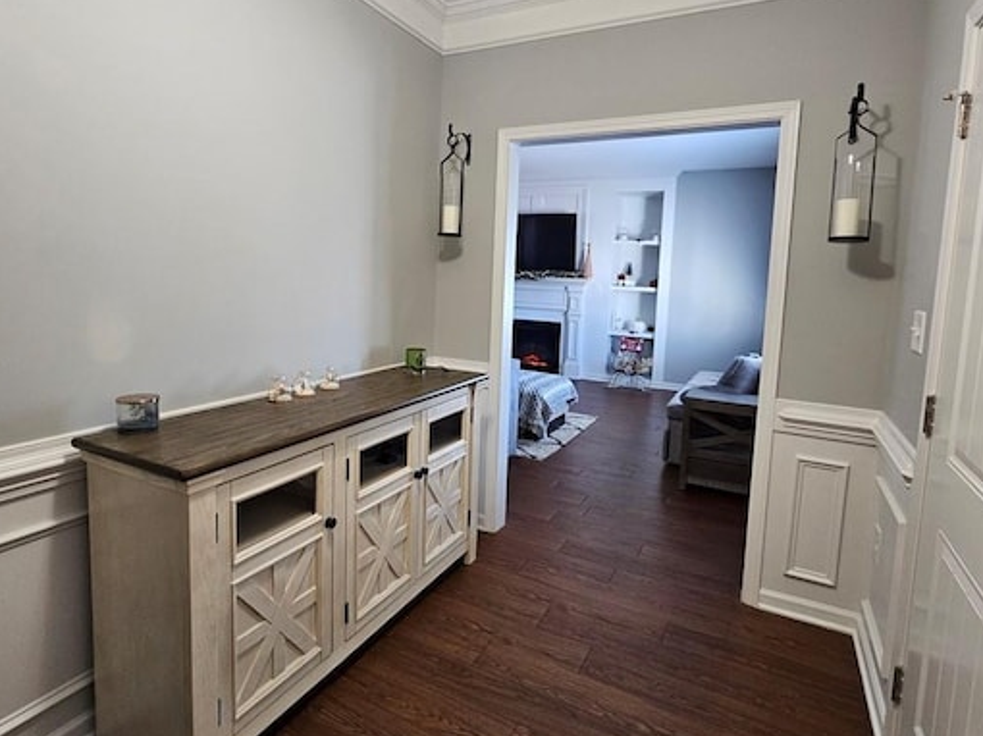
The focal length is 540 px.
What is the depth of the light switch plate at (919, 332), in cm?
166.6
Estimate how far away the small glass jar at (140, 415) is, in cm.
150.9
